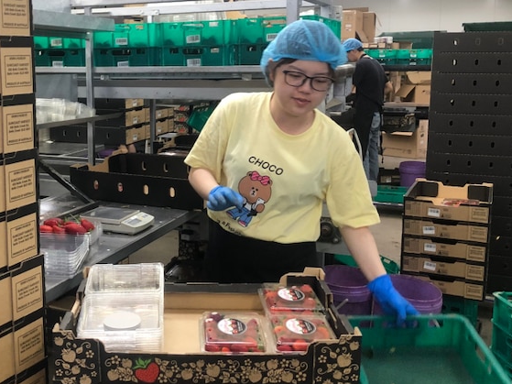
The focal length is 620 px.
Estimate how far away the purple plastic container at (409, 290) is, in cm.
308.4
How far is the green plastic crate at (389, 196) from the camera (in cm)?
623.0
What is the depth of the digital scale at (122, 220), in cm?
261.7
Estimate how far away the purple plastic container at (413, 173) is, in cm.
603.9
